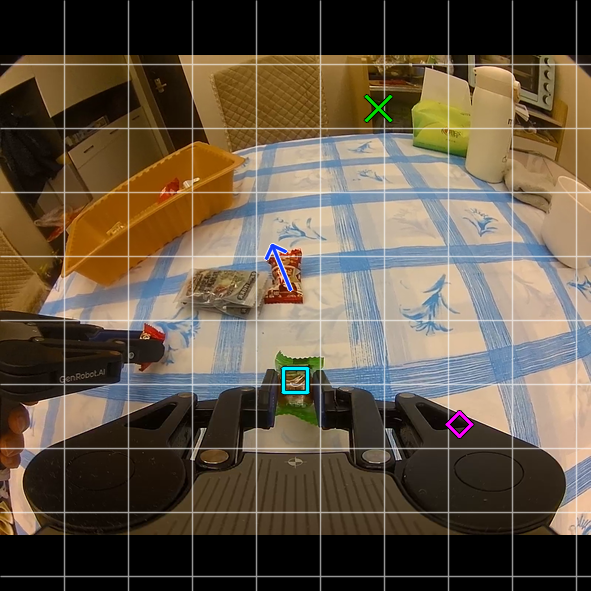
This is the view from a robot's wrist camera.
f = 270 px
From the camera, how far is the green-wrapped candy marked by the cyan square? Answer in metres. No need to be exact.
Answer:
0.14 metres
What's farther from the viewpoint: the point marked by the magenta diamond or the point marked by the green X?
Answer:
the point marked by the green X
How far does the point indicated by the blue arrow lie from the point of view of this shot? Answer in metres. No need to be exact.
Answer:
0.29 metres
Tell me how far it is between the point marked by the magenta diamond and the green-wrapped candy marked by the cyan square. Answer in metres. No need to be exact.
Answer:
0.09 metres
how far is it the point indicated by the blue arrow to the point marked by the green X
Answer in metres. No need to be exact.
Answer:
1.14 metres
